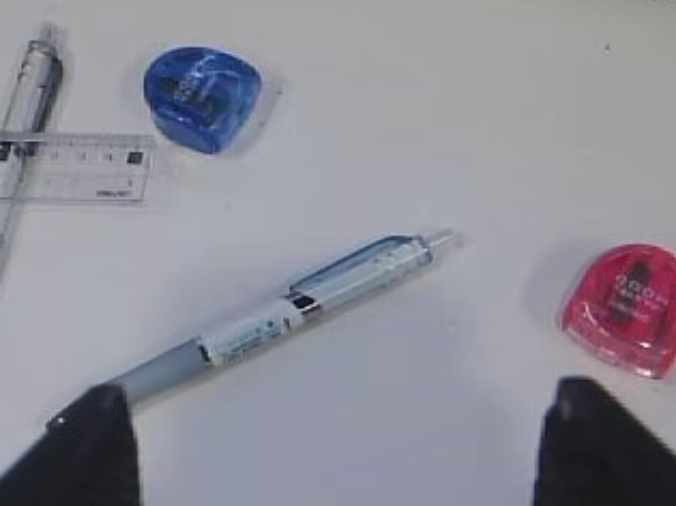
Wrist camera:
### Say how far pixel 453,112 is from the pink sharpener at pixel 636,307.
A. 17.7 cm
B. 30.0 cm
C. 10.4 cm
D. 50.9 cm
C

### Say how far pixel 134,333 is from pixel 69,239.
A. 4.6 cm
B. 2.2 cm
A

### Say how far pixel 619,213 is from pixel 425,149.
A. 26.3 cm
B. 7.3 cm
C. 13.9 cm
B

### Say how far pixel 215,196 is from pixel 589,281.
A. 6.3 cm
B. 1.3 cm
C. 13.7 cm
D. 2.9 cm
C

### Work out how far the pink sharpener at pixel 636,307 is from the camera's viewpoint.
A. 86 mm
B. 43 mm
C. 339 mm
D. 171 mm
C

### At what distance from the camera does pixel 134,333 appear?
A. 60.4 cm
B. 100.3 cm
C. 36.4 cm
C

